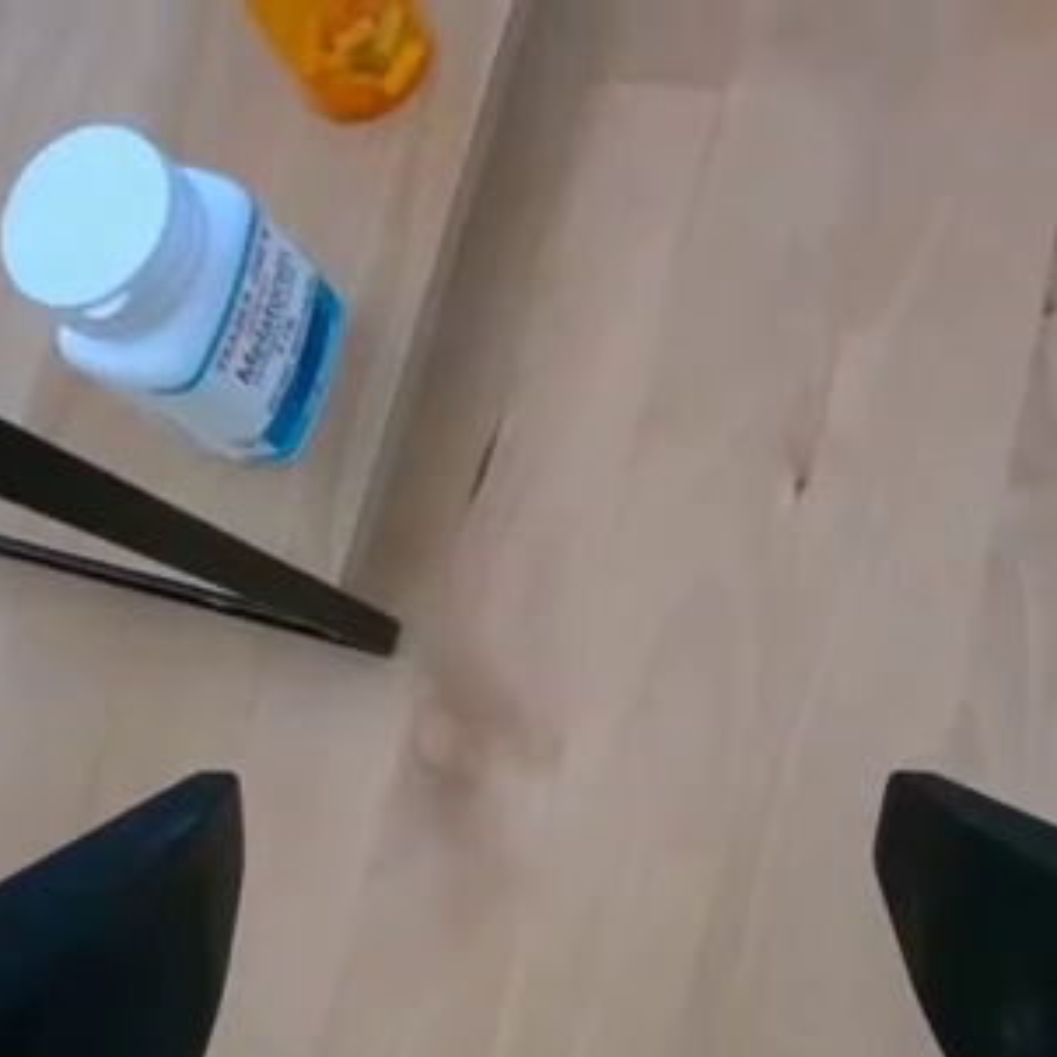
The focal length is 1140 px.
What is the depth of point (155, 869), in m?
0.085
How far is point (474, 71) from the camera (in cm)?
30.0
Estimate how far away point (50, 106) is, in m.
0.342
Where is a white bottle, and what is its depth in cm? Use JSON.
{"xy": [141, 246], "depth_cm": 22.0}
